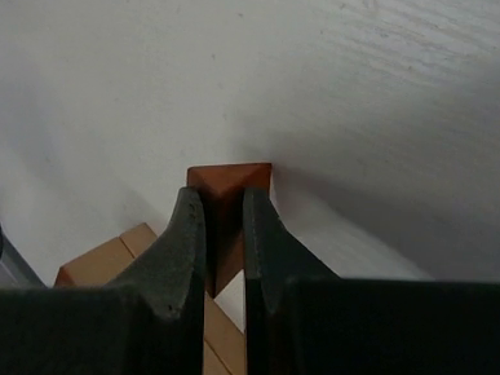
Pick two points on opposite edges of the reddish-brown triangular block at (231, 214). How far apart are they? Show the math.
Actual span ≈ 3.3 cm
Edge pixels: (228, 164), (235, 274)
Apparent span = √((235 − 228)² + (274 − 164)²) = 110 px
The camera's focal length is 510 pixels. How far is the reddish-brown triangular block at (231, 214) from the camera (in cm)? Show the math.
Depth = focal length × actual span / apparent span = 510 × 3.3 / 110 = 15.3 cm
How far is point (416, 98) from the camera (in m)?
0.124
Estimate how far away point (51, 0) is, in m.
0.253
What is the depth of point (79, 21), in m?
0.235
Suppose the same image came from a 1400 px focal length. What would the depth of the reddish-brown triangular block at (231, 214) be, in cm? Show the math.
Depth = focal length × actual span / apparent span = 1400 × 3.3 / 110 = 42.0 cm
